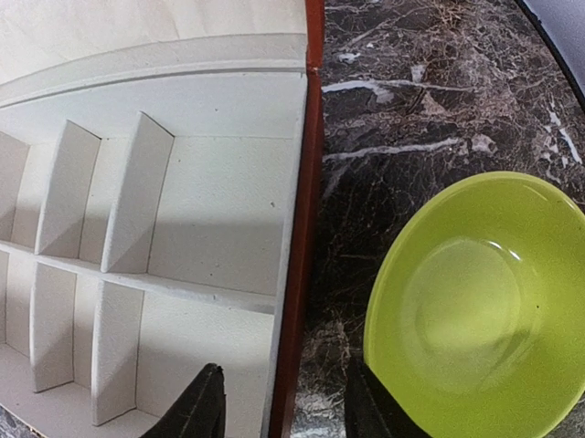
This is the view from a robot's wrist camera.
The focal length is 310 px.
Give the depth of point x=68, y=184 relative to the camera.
14.9 centimeters

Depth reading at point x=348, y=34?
16.9 centimeters

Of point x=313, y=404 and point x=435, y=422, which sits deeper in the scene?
point x=313, y=404

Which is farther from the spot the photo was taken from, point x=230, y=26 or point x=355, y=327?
point x=355, y=327

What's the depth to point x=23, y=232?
17.4 centimeters

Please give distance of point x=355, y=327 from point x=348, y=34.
17.0 centimeters

